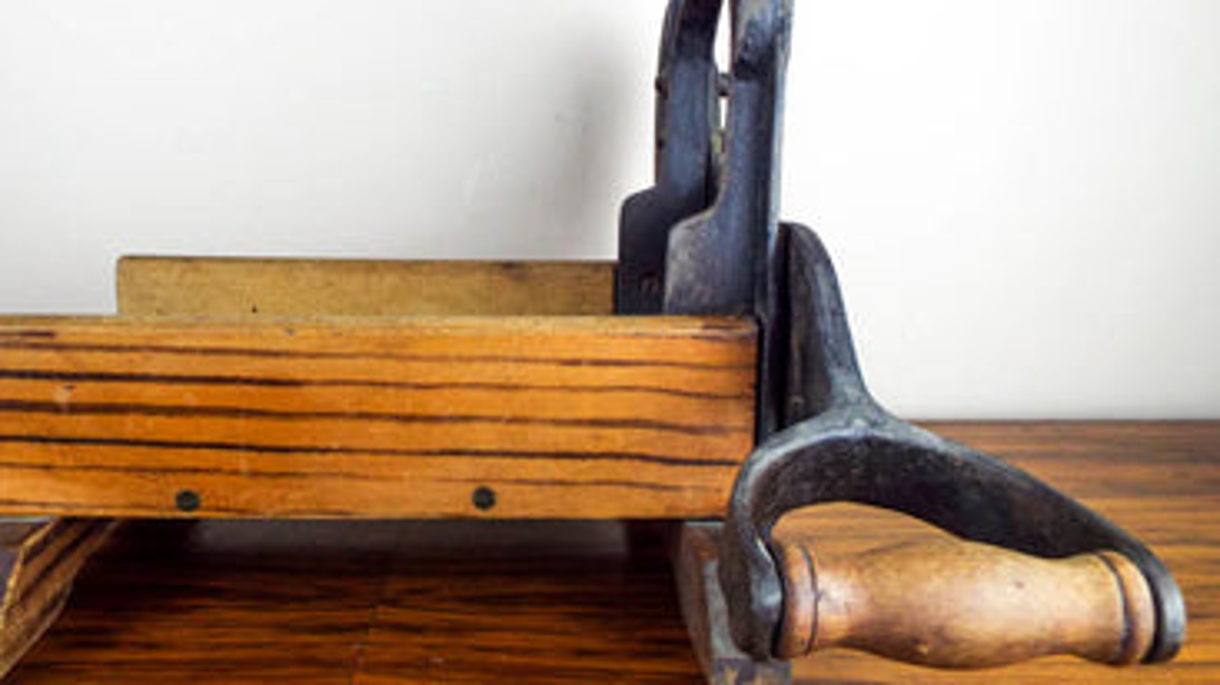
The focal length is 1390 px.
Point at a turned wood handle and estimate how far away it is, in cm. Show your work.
Pixel: (962, 603)
Edges: (786, 600), (1155, 613)
Size in pixels = √((1155 − 786)² + (613 − 600)²) = 369 px
True size ≈ 9.2 cm
Distance from the camera = focal length × true size ÷ size in pixels = 1390 × 9.2 ÷ 369 = 34.7 cm
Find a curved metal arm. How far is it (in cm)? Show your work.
Pixel: (889, 473)
Edges: (782, 413), (1185, 620)
Size in pixels = √((1185 − 782)² + (620 − 413)²) = 453 px
True size ≈ 13.5 cm
Distance from the camera = focal length × true size ÷ size in pixels = 1390 × 13.5 ÷ 453 = 41.4 cm
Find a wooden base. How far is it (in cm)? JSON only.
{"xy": [334, 423], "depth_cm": 47.0}
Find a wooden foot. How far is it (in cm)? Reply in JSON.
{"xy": [1, 596], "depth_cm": 45.0}
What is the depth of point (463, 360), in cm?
46.5
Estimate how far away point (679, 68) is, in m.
0.624
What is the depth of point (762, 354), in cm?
47.0
